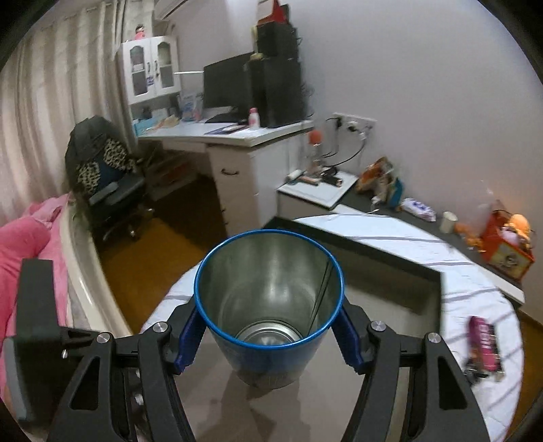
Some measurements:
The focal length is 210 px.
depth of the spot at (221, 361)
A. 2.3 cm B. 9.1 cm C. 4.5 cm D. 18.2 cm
D
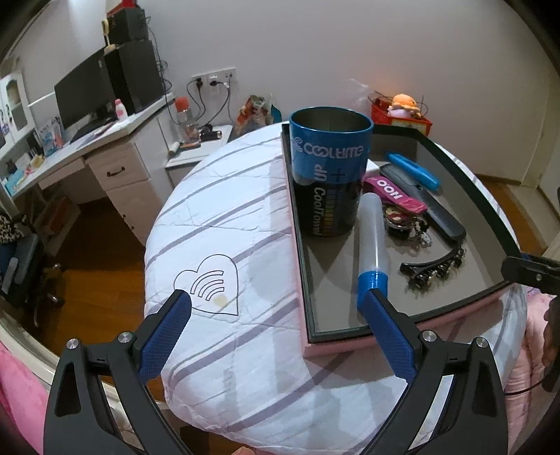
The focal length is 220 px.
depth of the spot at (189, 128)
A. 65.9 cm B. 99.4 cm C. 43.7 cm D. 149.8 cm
B
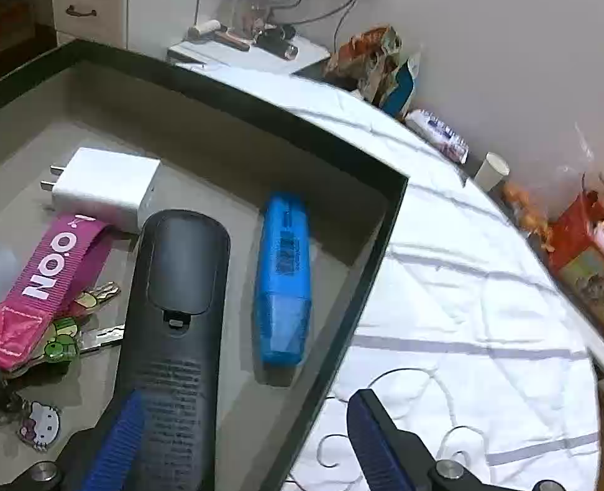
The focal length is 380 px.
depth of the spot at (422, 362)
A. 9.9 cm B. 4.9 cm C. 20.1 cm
C
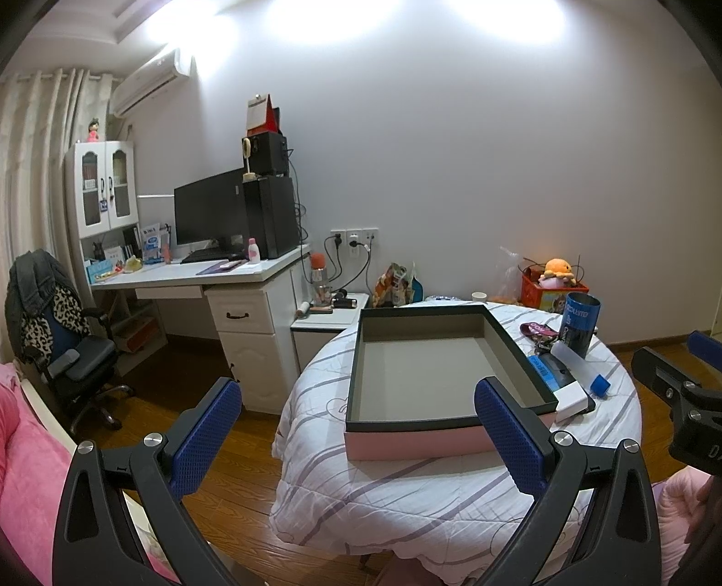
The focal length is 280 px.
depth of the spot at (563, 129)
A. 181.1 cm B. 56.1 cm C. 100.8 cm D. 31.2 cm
C
